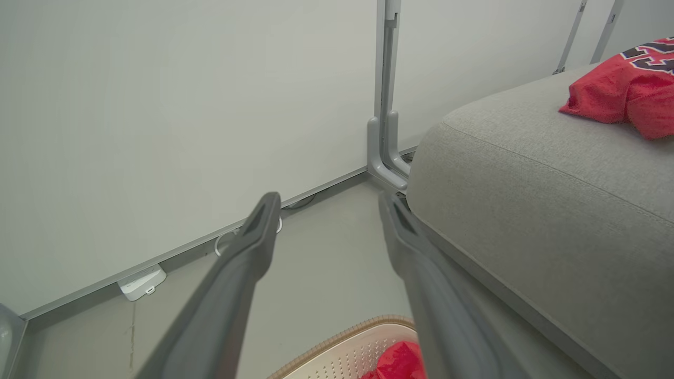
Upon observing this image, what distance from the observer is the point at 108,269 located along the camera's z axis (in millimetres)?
543

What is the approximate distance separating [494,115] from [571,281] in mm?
287

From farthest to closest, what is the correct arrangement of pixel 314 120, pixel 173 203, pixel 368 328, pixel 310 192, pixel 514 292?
pixel 310 192
pixel 314 120
pixel 173 203
pixel 514 292
pixel 368 328

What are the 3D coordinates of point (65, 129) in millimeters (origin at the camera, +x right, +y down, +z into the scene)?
(-452, -86, 399)

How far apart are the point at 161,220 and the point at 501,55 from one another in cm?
123.6

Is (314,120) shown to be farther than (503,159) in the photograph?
Yes

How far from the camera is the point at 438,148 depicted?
494mm

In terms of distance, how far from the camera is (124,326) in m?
0.54

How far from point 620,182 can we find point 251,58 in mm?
614

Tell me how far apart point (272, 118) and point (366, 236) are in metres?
0.40

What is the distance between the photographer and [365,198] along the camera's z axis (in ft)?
2.74

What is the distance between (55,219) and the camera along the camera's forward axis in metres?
0.45

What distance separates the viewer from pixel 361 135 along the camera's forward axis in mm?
771

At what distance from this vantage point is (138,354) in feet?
1.61

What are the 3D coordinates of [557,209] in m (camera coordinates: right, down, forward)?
(0.295, 0.039, 0.334)

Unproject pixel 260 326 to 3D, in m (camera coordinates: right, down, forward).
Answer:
(-0.162, 0.305, 0.530)

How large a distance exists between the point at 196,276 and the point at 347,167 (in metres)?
0.51

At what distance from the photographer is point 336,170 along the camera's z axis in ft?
2.56

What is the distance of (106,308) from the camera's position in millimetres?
574

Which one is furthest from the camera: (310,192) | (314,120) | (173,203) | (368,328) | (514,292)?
(310,192)

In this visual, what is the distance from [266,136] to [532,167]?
0.52 m

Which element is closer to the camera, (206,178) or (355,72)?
(206,178)

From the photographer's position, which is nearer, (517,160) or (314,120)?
(517,160)
